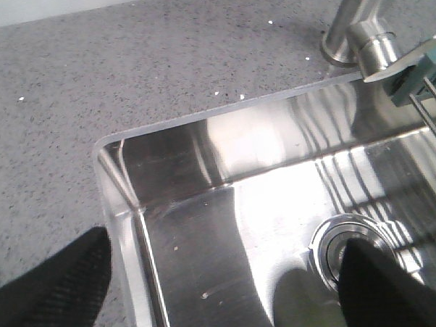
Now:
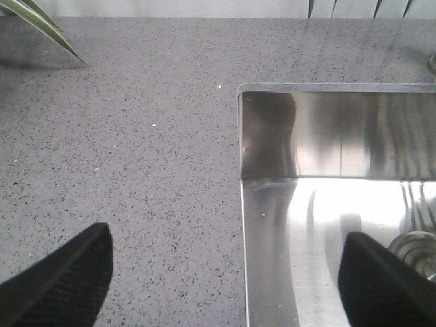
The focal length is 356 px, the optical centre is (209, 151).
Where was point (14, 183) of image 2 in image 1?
out of view
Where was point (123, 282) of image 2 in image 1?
out of view
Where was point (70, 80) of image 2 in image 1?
out of view
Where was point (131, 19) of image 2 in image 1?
out of view
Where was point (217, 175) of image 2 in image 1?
hidden
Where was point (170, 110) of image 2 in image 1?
[0, 224]
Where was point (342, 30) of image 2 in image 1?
[212, 9]
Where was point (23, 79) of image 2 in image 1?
out of view
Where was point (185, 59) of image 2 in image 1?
[4, 114]
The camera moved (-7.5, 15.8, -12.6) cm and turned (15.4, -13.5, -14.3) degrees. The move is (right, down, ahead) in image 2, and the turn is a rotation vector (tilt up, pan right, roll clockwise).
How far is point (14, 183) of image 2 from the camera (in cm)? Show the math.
Same point in image 1: out of view, so can't triangulate
Estimated depth ≈ 36.8 cm
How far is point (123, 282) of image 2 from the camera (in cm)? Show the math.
Same point in image 1: out of view, so can't triangulate
Estimated depth ≈ 30.4 cm
